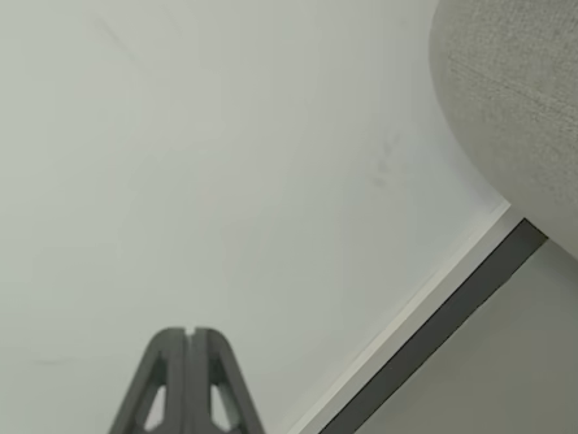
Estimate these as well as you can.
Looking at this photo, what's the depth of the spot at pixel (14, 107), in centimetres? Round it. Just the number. 53
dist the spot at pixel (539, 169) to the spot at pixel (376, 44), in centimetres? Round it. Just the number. 28
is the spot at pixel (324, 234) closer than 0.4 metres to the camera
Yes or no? No
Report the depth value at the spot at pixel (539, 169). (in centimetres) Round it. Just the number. 35
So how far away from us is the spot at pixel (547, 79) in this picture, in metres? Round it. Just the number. 0.33
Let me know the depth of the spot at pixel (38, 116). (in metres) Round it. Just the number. 0.54
